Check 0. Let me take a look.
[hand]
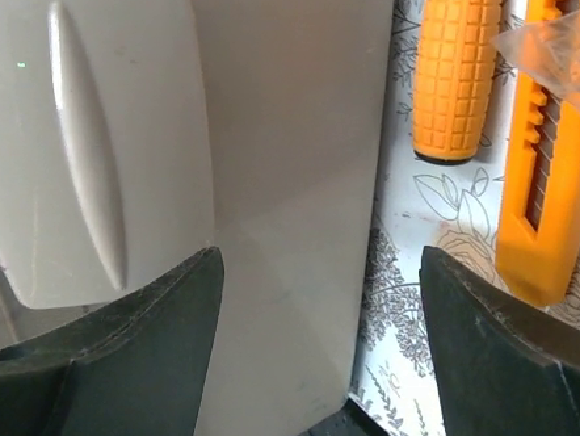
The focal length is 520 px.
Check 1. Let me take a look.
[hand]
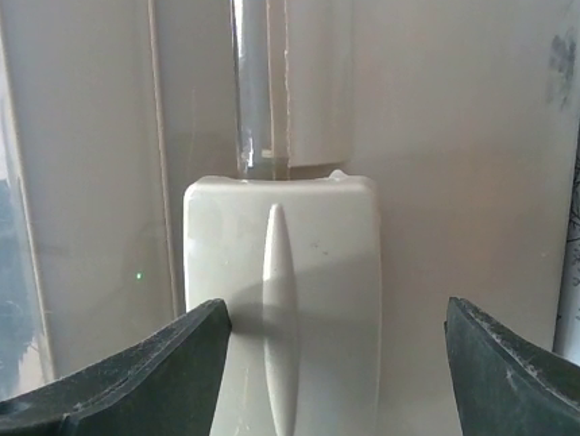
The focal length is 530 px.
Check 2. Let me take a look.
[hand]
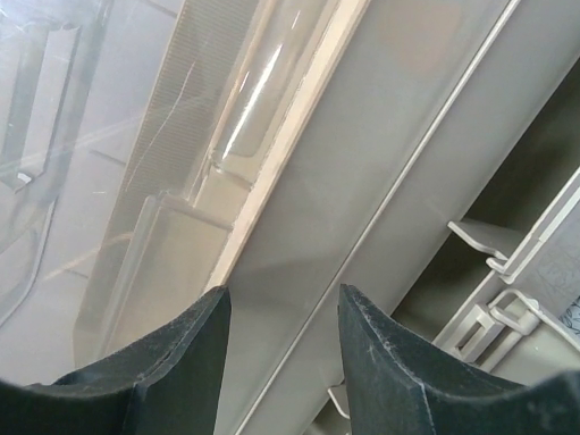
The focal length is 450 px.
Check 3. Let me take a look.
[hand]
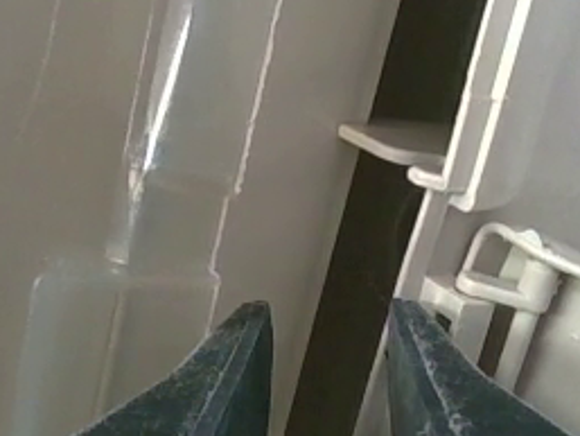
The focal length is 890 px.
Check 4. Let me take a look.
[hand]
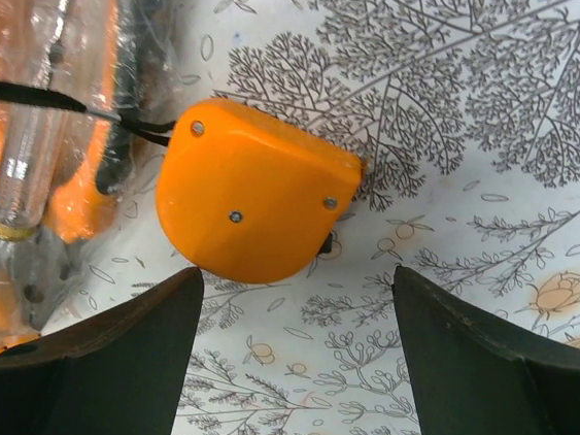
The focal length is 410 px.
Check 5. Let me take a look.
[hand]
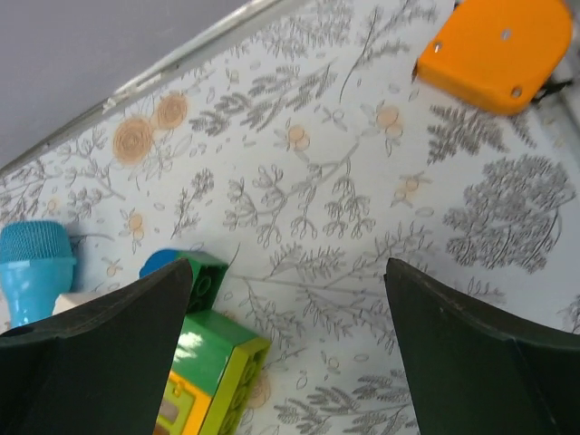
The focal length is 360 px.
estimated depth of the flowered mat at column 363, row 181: 21.4 centimeters
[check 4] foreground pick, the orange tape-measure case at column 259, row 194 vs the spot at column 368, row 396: the orange tape-measure case at column 259, row 194
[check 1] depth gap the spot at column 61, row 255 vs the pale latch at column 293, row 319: 3.8 centimeters
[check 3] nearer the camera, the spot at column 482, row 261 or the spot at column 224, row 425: the spot at column 224, row 425
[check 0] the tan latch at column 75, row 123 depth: 11.9 centimeters
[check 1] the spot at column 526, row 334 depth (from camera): 18.9 centimeters
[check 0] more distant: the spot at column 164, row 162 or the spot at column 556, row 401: the spot at column 164, row 162
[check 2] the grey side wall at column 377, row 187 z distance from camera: 15.2 centimeters
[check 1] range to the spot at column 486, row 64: 16.2 centimeters
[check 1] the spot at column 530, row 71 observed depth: 16.5 centimeters
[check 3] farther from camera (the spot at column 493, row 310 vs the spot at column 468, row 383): the spot at column 493, row 310
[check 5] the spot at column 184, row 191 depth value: 25.7 centimeters
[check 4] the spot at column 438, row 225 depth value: 14.8 centimeters
